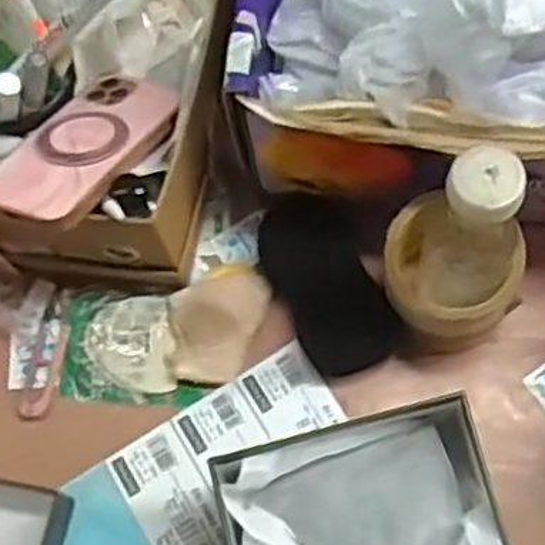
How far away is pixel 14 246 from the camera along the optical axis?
2.041 feet

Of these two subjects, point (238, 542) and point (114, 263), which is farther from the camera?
point (114, 263)

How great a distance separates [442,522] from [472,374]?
137mm

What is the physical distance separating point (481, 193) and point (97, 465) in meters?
0.32

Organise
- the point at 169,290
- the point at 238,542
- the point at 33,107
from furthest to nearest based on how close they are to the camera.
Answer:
the point at 169,290 > the point at 33,107 > the point at 238,542

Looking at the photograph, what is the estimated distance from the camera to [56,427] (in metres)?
0.62

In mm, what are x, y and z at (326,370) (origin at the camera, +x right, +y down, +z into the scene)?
(37, 68, 616)

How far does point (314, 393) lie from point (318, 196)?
5.30 inches

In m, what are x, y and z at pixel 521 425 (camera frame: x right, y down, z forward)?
(0.167, 0.103, 0.592)

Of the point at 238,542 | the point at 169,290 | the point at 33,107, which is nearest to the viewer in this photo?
the point at 238,542

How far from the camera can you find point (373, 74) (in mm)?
509

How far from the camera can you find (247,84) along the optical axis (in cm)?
53.4

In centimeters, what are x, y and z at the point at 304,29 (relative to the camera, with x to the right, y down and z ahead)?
(2.0, -15.4, 56.8)

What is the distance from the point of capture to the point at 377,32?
517 mm

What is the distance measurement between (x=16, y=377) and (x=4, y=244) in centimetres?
9.3

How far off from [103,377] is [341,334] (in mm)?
168

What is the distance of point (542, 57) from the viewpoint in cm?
55.5

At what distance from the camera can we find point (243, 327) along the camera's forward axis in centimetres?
62.2

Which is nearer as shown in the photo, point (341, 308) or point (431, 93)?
point (431, 93)

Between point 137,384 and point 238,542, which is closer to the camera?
point 238,542

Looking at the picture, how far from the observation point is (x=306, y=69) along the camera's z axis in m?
0.59

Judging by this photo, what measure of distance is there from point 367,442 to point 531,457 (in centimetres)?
12.6

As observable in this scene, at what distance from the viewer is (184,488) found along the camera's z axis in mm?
598
